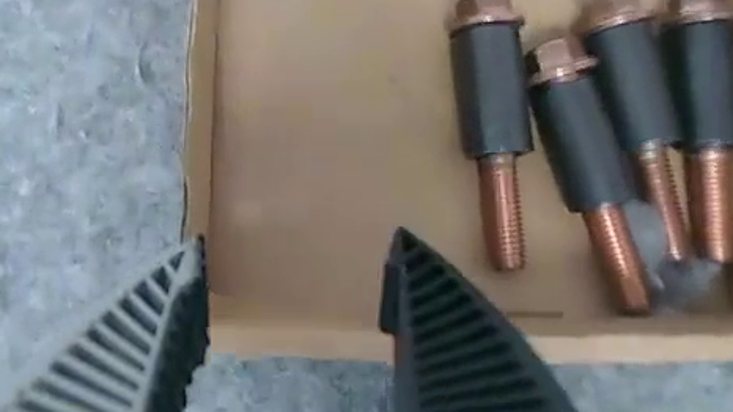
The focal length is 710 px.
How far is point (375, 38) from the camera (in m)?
0.23
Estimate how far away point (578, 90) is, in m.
0.21
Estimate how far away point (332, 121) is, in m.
0.23
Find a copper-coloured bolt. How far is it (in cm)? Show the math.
Position in the image: (483, 22)
Endpoints: (461, 132), (528, 126)
Size in pixels = √((528 − 461)² + (132 − 126)²) = 67 px
Physical size ≈ 2.0 cm
Depth = focal length × physical size ÷ size in pixels = 710 × 2.0 ÷ 67 = 21.2 cm
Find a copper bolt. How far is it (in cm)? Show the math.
Position in the image: (497, 169)
Endpoints: (494, 154), (507, 268)
Size in pixels = √((507 − 494)² + (268 − 154)²) = 115 px
Physical size ≈ 3.5 cm
Depth = focal length × physical size ÷ size in pixels = 710 × 3.5 ÷ 115 = 21.6 cm
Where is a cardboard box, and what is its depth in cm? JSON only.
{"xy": [323, 136], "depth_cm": 22.7}
